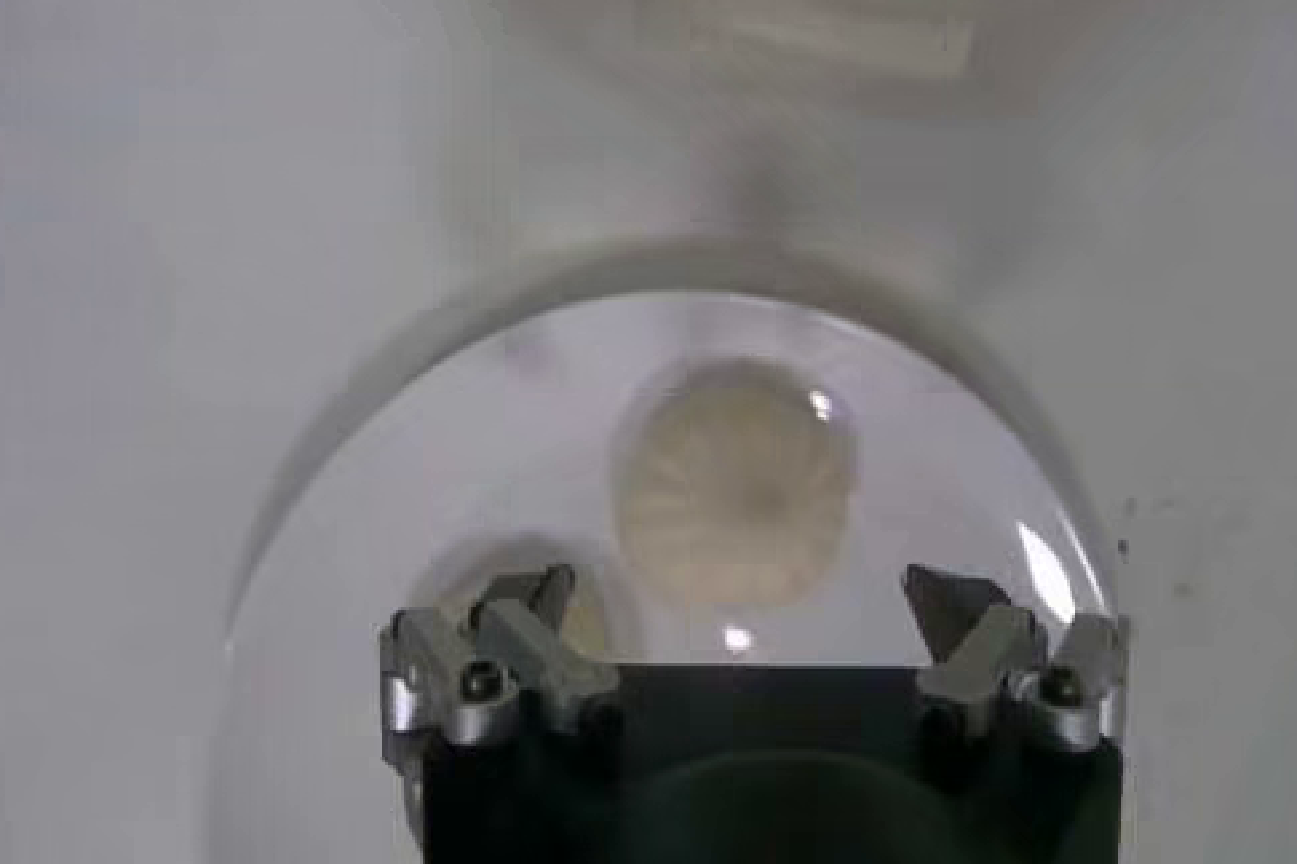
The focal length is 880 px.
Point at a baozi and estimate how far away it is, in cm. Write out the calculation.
Location: (739, 482)
Endpoints: (735, 362), (735, 608)
Size in pixels = 608 - 362 = 246 px
Actual size: about 8.8 cm
Distance from the camera = focal length * actual size / size in pixels = 880 * 8.8 / 246 = 31.5 cm
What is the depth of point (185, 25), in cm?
30.4
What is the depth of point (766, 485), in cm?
31.2
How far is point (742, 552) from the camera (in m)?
0.313
